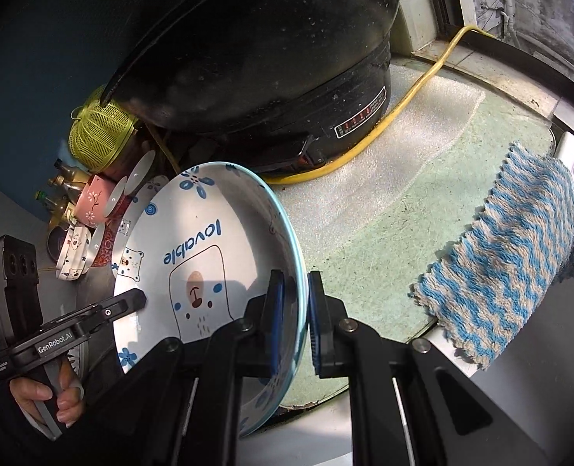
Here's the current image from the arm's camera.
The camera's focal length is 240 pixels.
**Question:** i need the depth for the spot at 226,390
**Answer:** 51 millimetres

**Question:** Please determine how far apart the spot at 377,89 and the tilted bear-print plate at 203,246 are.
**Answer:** 192 millimetres

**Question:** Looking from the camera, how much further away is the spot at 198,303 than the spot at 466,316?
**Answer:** 46 millimetres

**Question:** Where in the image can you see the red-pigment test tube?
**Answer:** I don't see the red-pigment test tube anywhere in the frame.

